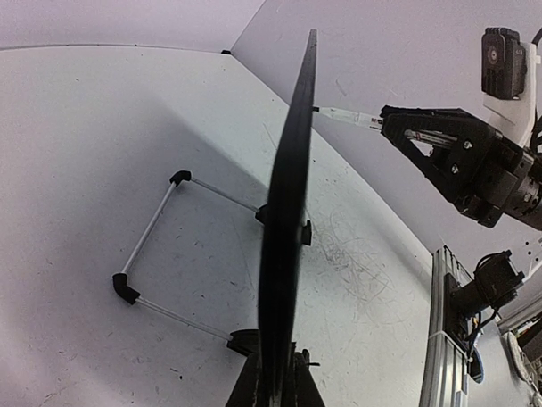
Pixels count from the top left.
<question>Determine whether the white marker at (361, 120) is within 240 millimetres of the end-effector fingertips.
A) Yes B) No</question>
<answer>A</answer>
